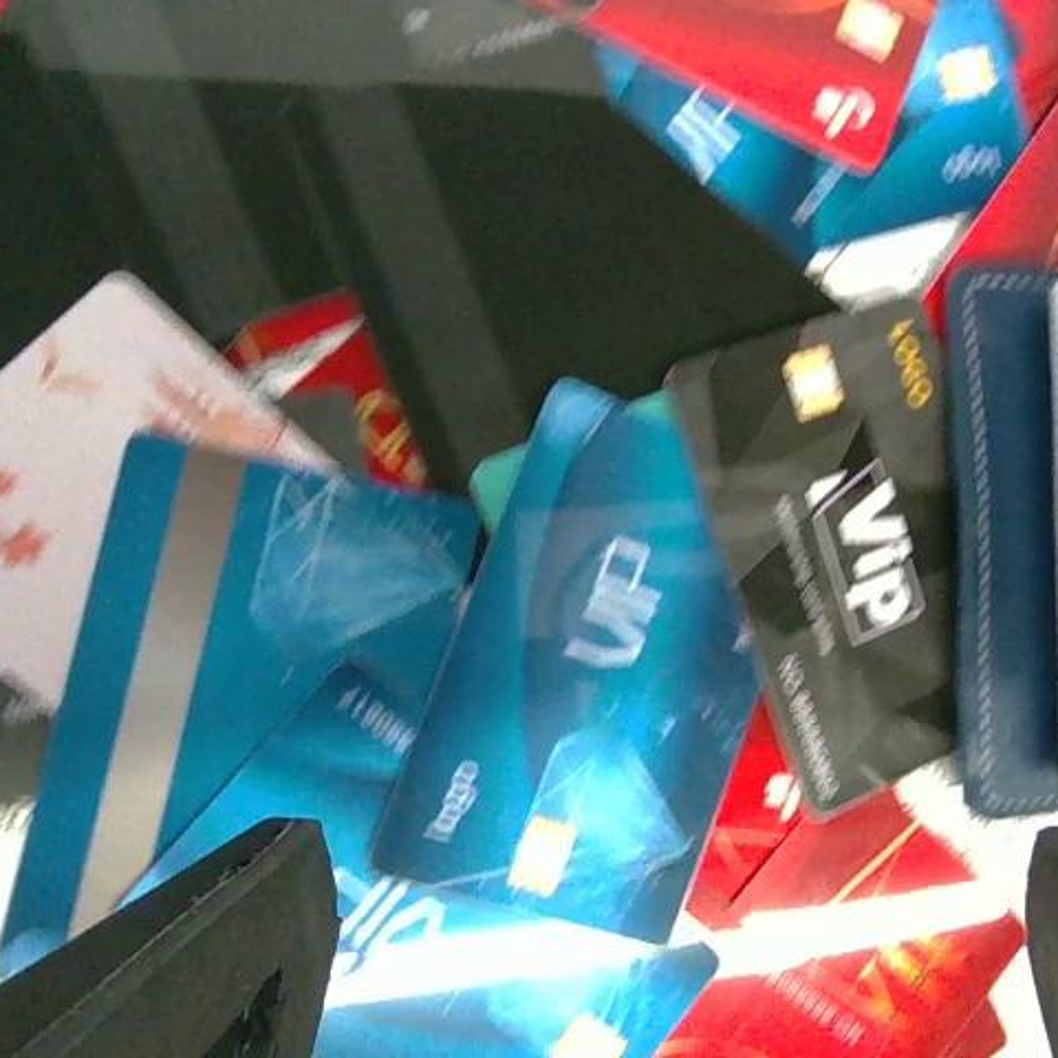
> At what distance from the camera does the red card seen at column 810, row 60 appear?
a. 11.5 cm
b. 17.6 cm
b
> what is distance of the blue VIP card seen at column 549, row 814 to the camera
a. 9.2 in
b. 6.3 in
b
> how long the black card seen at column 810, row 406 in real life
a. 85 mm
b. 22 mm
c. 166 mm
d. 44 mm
a
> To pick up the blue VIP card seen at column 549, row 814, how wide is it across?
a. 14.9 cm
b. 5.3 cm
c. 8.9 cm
b
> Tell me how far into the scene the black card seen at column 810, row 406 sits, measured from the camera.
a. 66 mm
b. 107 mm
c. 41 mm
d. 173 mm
d
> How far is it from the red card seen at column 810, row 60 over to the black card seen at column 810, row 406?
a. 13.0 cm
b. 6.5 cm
b
